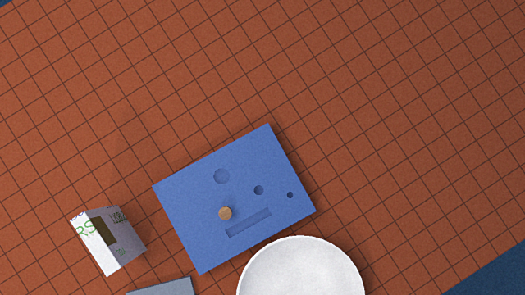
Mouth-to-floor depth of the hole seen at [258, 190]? 9 mm
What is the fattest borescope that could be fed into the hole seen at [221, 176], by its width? 21 mm
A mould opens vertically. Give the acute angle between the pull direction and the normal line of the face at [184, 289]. 0 degrees
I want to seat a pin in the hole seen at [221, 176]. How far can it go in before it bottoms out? 5 mm
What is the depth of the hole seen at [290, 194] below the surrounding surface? 8 mm
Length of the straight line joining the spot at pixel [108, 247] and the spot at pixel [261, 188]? 213 mm
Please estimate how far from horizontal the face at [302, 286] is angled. 0 degrees
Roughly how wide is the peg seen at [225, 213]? 17 mm
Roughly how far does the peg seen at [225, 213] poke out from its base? 16 mm
